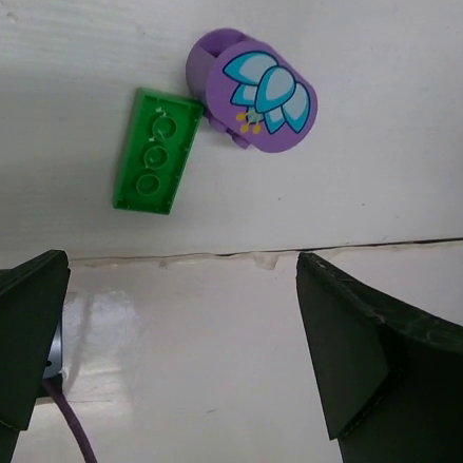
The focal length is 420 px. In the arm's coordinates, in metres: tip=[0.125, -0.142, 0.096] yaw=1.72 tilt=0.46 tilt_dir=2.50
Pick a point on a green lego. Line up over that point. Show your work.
Green lego: at (164, 122)
Where the gripper would land: (132, 166)
Gap right in the image ≈ 0.017 m
Gap up in the image ≈ 0.022 m
Image right, in the arm's axes = (cos(yaw), sin(yaw)) = (cos(1.72), sin(1.72)) = (-0.149, 0.989)
Image up, in the arm's axes = (-sin(yaw), cos(yaw)) = (-0.989, -0.149)
Move = gap right * image right + gap up * image up = 0.017 * (-0.149, 0.989) + 0.022 * (-0.989, -0.149) = (-0.024, 0.014) m
Goal = tip + move = (0.125, -0.142) + (-0.024, 0.014) = (0.101, -0.128) m
Length of the move = sqrt((-0.024)^2 + 0.014^2) = 0.028 m
Lined up before the move (within 0.02 m)? 0.028 >= 0.02, so no
